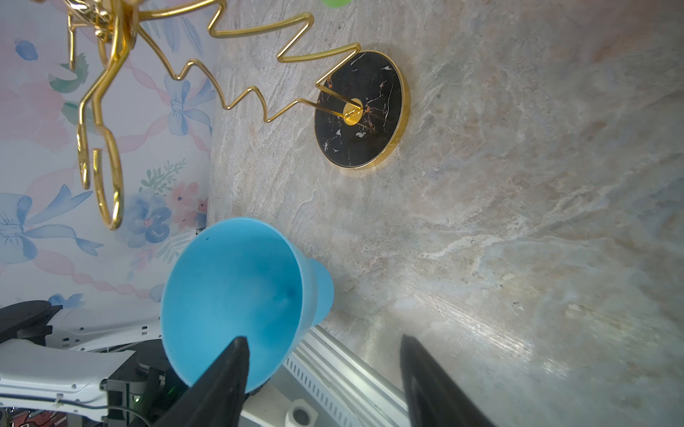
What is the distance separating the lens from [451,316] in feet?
0.989

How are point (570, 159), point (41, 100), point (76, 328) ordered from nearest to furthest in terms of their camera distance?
1. point (570, 159)
2. point (76, 328)
3. point (41, 100)

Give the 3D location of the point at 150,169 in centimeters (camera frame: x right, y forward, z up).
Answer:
(-45.6, 63.2, 10.8)

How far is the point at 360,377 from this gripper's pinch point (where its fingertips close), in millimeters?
369

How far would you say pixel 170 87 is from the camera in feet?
2.032

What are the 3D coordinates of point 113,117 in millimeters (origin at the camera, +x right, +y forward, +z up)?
(-481, 549, 206)

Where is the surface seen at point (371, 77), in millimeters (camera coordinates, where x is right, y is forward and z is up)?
(66, 330, 176)

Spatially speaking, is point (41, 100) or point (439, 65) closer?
point (439, 65)

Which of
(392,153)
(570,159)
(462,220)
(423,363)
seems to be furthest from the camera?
(392,153)

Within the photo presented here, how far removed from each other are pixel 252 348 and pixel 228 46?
2.179 feet

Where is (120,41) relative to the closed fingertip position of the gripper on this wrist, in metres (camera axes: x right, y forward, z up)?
(-0.122, 0.051, 0.149)

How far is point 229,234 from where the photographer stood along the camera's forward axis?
5.99 inches

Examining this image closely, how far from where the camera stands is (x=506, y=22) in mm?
251

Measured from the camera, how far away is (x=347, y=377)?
413 millimetres

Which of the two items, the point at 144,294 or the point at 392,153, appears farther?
the point at 144,294

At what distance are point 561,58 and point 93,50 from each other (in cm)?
77.9

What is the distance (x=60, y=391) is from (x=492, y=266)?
21.23 inches

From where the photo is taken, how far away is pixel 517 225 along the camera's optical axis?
25.4 centimetres

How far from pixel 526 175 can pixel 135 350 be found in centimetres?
52.5

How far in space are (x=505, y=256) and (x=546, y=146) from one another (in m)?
0.112

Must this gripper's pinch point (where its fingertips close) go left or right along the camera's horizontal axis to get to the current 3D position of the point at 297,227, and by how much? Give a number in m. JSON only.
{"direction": "left", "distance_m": 0.052}

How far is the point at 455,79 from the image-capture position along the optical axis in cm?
28.4

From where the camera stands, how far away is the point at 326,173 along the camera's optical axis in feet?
1.372

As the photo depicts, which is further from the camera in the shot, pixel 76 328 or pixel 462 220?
pixel 76 328

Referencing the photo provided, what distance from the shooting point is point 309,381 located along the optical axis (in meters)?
0.471

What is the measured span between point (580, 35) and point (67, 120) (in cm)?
81.3

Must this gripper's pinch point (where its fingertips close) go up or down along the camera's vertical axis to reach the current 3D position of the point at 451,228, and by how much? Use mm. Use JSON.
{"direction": "up", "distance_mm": 32}
